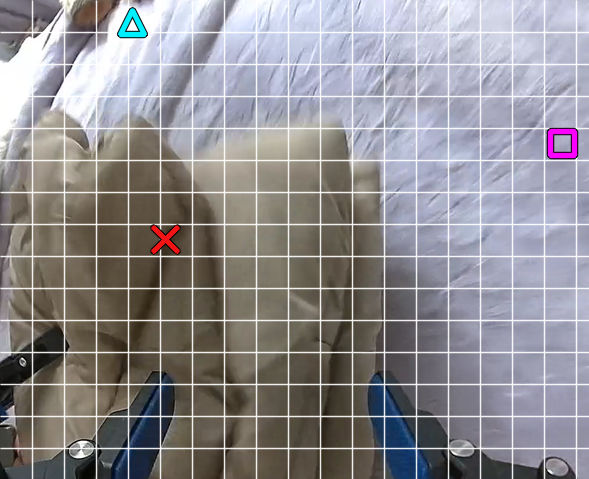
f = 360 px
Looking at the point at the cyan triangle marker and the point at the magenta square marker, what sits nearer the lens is the point at the magenta square marker.
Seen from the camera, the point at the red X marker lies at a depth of 13.9 centimeters.
